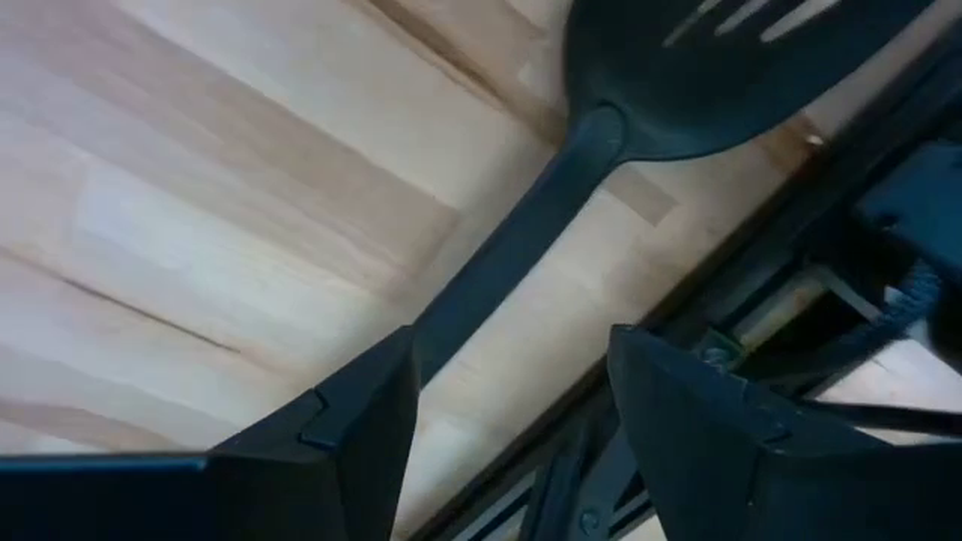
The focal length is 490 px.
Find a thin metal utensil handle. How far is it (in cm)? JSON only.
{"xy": [492, 272], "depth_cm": 16.5}
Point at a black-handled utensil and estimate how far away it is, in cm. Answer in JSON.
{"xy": [693, 72], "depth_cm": 13.3}
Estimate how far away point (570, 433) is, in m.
0.20
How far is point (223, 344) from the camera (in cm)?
18.3
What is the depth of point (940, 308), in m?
0.12
